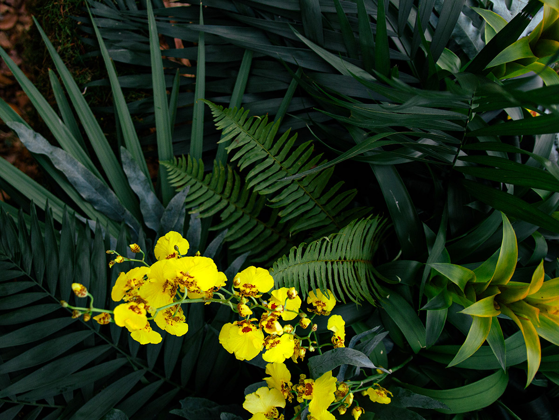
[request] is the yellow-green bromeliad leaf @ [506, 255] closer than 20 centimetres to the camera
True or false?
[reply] False.
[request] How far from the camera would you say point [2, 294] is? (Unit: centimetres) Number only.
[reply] 59.2
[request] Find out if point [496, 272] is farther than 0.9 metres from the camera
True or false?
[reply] False.
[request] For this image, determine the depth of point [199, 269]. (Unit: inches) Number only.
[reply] 16.3
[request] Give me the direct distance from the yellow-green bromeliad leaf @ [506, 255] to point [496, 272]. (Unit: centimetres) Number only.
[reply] 2.6
